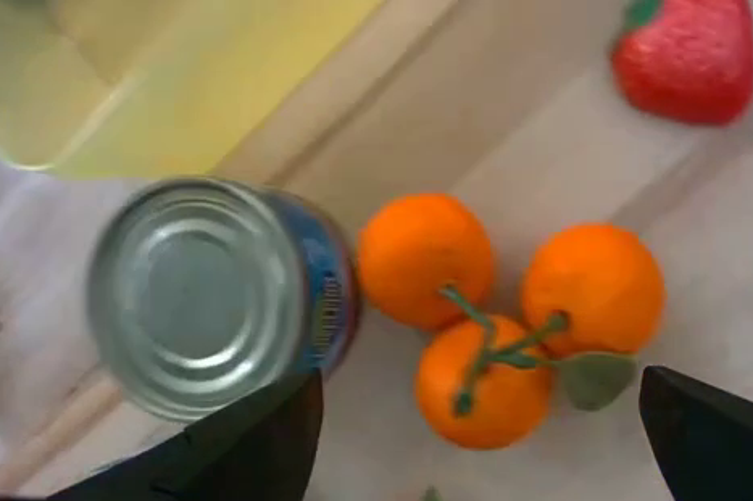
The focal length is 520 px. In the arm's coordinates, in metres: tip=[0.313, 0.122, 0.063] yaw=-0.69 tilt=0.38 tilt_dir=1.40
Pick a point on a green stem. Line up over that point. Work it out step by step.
Green stem: at (487, 350)
Going straight down, the gripper lands at: (498, 361)
Error right in the picture ~ -0.004 m
Error up in the picture ~ 0.003 m
Picture right, in the arm's axes = (cos(yaw), sin(yaw)) = (cos(-0.69), sin(-0.69)) = (0.771, -0.637)
Picture up, in the arm's axes = (-sin(yaw), cos(yaw)) = (0.637, 0.771)
Move = error right * picture right + error up * picture up = -0.004 * (0.771, -0.637) + 0.003 * (0.637, 0.771) = (-0.001, 0.005) m
Goal = tip + move = (0.313, 0.122) + (-0.001, 0.005) = (0.312, 0.127) m
Distance to move = sqrt((-0.001)**2 + 0.005**2) = 0.005 m
Lined up already (within 0.02 m)? 0.005 < 0.02, so yes
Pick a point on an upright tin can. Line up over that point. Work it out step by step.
Upright tin can: at (215, 298)
Going straight down, the gripper lands at: (498, 361)
Error right in the picture ~ -0.088 m
Error up in the picture ~ 0.017 m
Picture right, in the arm's axes = (cos(yaw), sin(yaw)) = (cos(-0.69), sin(-0.69)) = (0.771, -0.637)
Picture up, in the arm's axes = (-sin(yaw), cos(yaw)) = (0.637, 0.771)
Move = error right * picture right + error up * picture up = -0.088 * (0.771, -0.637) + 0.017 * (0.637, 0.771) = (-0.057, 0.069) m
Goal = tip + move = (0.313, 0.122) + (-0.057, 0.069) = (0.256, 0.191) m
Distance to move = sqrt((-0.057)**2 + 0.069**2) = 0.089 m
Lined up already (within 0.02 m)? 0.089 >= 0.02, so no
